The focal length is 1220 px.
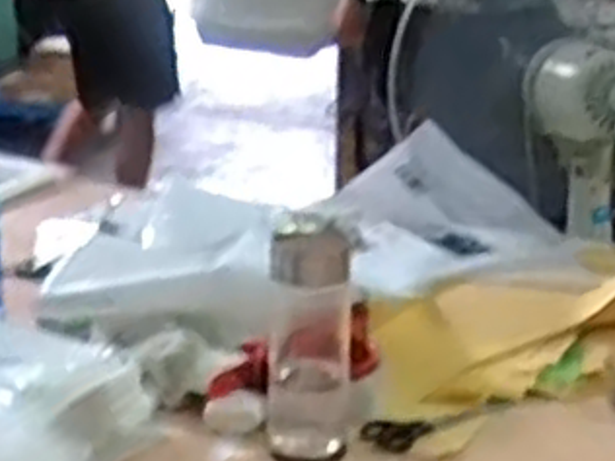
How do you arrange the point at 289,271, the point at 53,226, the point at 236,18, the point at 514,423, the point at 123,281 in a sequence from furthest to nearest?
1. the point at 236,18
2. the point at 53,226
3. the point at 123,281
4. the point at 514,423
5. the point at 289,271

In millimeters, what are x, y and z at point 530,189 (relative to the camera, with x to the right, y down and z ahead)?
(293, -54, 1596)

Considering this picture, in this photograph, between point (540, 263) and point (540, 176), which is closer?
point (540, 263)

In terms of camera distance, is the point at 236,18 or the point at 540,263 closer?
the point at 540,263

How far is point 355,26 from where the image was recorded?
2607 millimetres

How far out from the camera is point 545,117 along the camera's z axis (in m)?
1.519

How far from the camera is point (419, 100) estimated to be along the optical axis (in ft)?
5.997

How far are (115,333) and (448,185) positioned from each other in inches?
20.86

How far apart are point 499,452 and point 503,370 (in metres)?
0.126

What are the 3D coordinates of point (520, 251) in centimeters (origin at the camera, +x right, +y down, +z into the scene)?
(24.3, 2.4, 138.9)

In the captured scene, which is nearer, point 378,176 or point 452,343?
point 452,343

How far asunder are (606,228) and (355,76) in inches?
48.06

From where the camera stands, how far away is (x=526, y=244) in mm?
1394

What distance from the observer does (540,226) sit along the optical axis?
1511mm

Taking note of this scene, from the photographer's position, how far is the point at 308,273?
3.132ft

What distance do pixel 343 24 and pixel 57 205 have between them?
1191 millimetres

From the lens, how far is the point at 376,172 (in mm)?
1565

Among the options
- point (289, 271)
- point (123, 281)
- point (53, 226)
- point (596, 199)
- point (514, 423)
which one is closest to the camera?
point (289, 271)

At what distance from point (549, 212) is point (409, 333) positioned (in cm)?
50.5

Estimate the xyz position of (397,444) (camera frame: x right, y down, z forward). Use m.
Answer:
(0.075, 0.176, 1.019)

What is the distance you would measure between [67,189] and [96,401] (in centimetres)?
66.8

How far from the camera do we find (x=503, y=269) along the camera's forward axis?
4.464 feet

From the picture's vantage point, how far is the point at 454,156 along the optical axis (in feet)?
4.997
